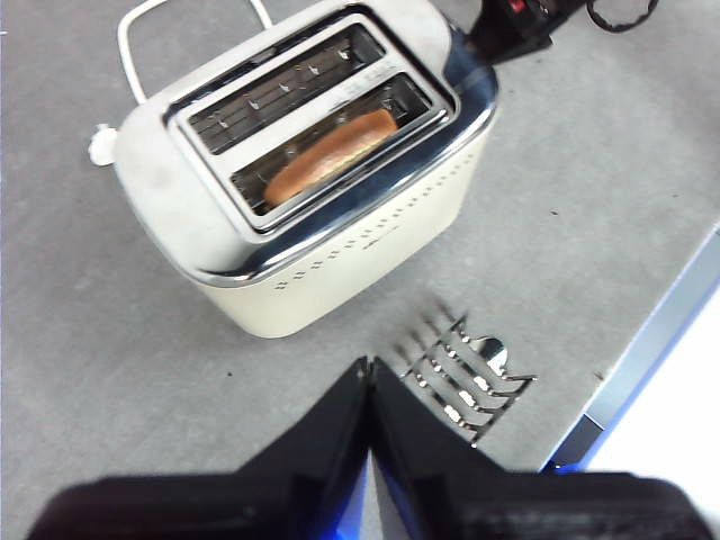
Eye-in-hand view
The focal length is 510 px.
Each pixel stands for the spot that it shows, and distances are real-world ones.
The direct distance between pixel (638, 235) and pixel (78, 90) works out to 61.1 cm.
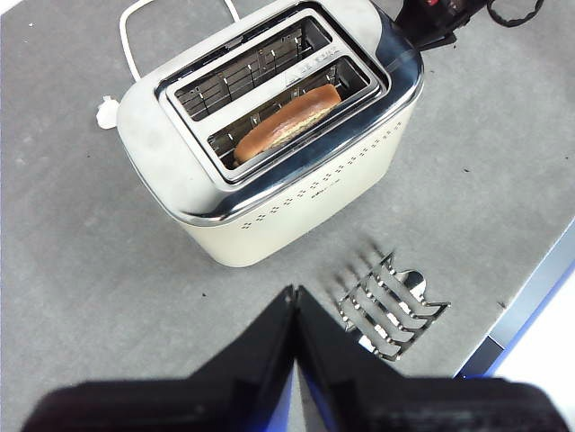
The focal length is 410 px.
The direct distance between pixel (47, 221) and pixel (446, 132) works out to 51.3 cm.
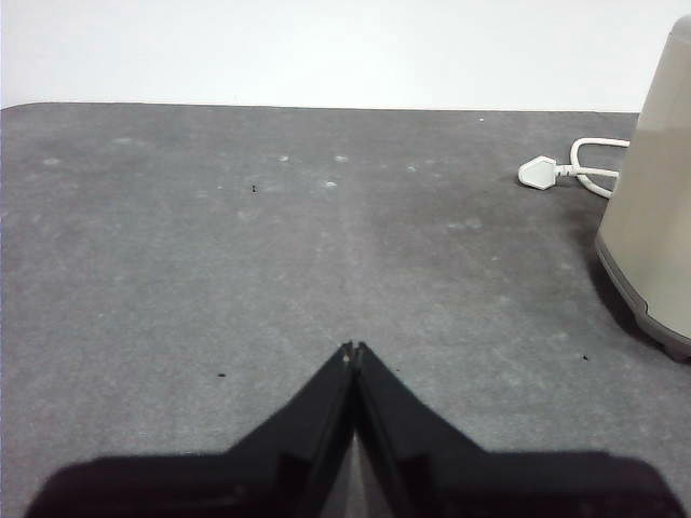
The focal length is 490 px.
The direct distance between pixel (505, 236) and pixel (245, 36) works out to 46.1 cm.
